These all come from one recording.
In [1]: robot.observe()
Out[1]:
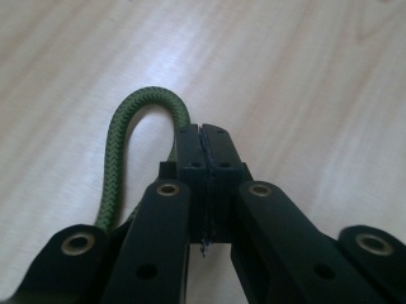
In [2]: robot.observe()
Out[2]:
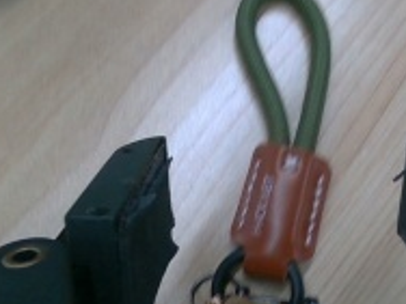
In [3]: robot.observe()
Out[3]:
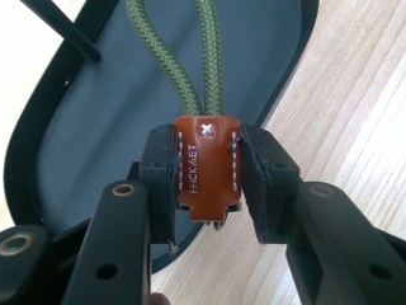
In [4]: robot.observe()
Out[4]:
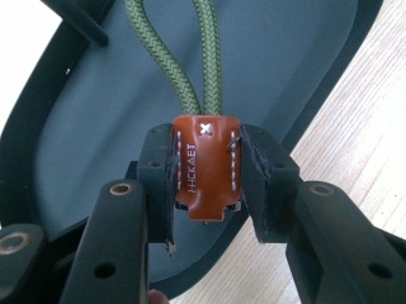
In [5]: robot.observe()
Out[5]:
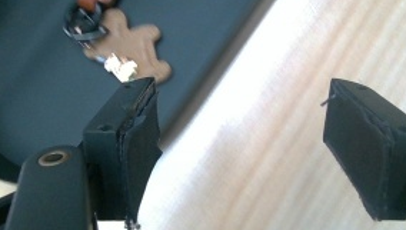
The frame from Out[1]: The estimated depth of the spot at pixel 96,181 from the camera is one hundred seven millimetres.
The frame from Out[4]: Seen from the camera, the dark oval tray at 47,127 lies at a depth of one hundred eighty-nine millimetres.
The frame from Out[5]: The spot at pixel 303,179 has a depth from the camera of one hundred eighty-three millimetres.
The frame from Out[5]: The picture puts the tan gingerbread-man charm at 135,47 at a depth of two hundred millimetres.
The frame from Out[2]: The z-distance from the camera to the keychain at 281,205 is one hundred forty-two millimetres.
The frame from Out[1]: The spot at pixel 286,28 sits one hundred forty-one millimetres from the camera.
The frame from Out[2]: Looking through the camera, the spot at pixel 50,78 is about one hundred sixty-eight millimetres away.
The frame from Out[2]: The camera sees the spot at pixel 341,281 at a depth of one hundred forty-two millimetres.
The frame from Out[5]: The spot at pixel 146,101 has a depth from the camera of ninety-six millimetres.
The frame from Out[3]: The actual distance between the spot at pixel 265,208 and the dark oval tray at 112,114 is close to one hundred seventy-five millimetres.
